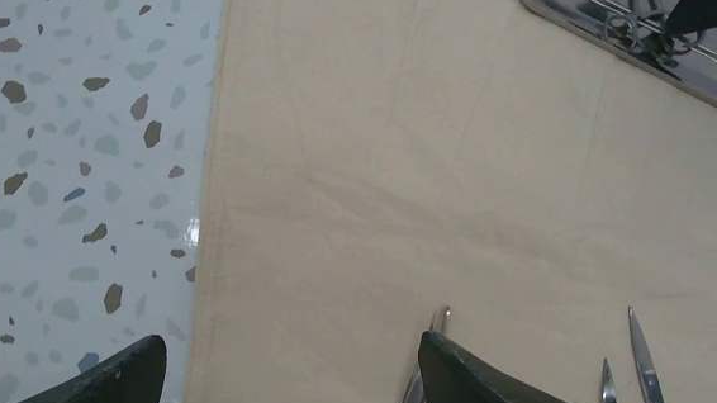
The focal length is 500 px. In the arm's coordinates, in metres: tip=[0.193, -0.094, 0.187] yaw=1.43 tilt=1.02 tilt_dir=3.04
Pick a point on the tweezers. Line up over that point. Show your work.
Tweezers: pixel (647, 377)
Spot straight below the gripper: (320, 348)
Gap right in the image ≈ 0.206 m
Gap up in the image ≈ -0.018 m
Image right, in the arm's axes = (cos(yaw), sin(yaw)) = (cos(1.43), sin(1.43)) = (0.140, 0.990)
Image up, in the arm's axes = (-sin(yaw), cos(yaw)) = (-0.990, 0.140)
Move = gap right * image right + gap up * image up = 0.206 * (0.140, 0.990) + (-0.018) * (-0.990, 0.140) = (0.047, 0.201) m
New position = tip + move = (0.193, -0.094) + (0.047, 0.201) = (0.240, 0.107) m
Length of the move = sqrt(0.047^2 + 0.201^2) = 0.206 m
Already lined up (within 0.02 m)? 0.206 >= 0.02, so no
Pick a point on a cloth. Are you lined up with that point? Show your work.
Cloth: pixel (426, 148)
Spot straight below the gripper: (320, 348)
Gap right in the image ≈ 0.071 m
Gap up in the image ≈ 0.133 m
Image right, in the arm's axes = (cos(yaw), sin(yaw)) = (cos(1.43), sin(1.43)) = (0.140, 0.990)
Image up, in the arm's axes = (-sin(yaw), cos(yaw)) = (-0.990, 0.140)
Move = gap right * image right + gap up * image up = 0.071 * (0.140, 0.990) + 0.133 * (-0.990, 0.140) = (-0.122, 0.089) m
New position = tip + move = (0.193, -0.094) + (-0.122, 0.089) = (0.071, -0.005) m
Length of the move = sqrt((-0.122)^2 + 0.089^2) = 0.151 m
Lined up (within 0.02 m)? 0.151 >= 0.02, so no
